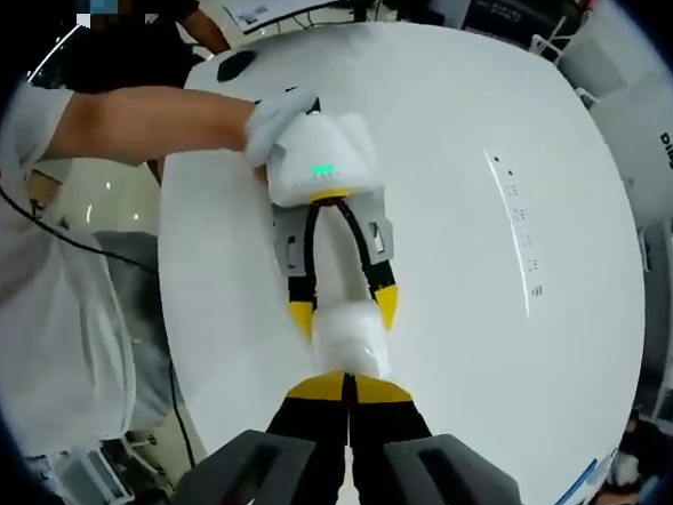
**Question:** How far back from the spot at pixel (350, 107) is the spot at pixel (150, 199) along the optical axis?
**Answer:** 66.5 cm

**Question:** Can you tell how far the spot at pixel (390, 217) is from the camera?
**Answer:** 32.3 cm

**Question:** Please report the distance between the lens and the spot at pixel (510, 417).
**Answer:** 25.9 cm

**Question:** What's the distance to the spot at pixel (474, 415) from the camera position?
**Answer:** 26.6 cm

